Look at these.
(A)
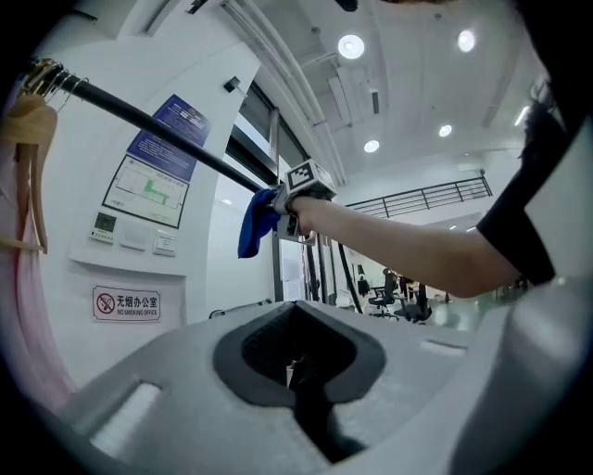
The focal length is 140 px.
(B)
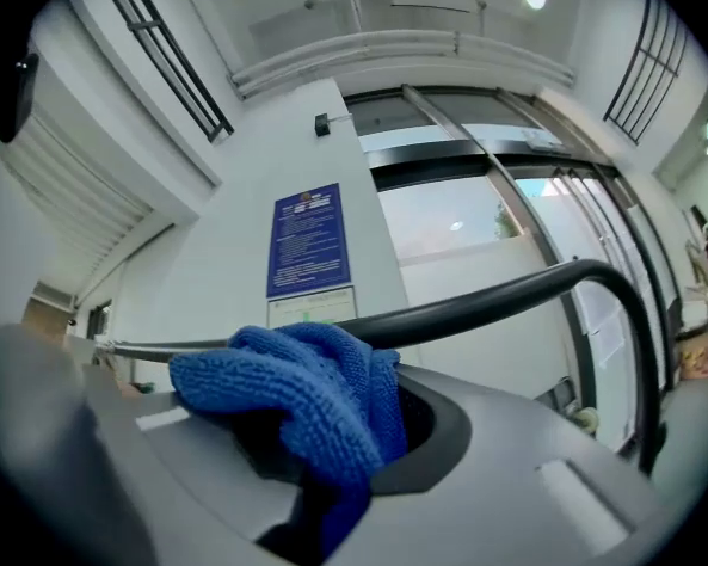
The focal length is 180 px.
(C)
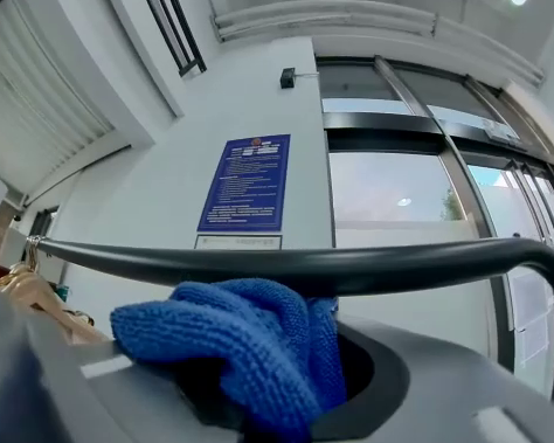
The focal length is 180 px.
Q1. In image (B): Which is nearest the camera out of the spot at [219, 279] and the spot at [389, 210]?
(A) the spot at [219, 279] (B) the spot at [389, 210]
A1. A

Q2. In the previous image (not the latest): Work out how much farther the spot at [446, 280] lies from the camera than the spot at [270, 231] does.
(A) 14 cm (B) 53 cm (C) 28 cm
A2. A

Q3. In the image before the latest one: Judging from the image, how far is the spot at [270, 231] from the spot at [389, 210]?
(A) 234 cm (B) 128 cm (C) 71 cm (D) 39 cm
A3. C

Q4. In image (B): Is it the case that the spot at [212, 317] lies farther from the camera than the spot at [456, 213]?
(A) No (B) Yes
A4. A

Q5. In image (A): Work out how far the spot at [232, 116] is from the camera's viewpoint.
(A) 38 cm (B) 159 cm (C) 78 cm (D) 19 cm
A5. C

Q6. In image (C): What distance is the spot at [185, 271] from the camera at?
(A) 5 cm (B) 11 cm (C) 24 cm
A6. B

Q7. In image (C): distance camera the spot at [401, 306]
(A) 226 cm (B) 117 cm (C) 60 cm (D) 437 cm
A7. C

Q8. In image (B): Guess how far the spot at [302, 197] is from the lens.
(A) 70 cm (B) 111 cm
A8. A

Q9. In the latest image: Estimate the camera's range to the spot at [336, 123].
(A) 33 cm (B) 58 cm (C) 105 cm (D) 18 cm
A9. C

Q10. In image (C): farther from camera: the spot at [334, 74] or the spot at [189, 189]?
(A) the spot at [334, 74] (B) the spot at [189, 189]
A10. A

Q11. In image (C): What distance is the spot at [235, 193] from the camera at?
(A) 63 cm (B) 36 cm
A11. A

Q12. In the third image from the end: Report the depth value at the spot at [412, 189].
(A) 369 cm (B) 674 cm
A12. A

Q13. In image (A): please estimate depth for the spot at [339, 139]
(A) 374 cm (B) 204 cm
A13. A

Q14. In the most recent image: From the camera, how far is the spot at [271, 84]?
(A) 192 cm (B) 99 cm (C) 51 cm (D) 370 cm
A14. B

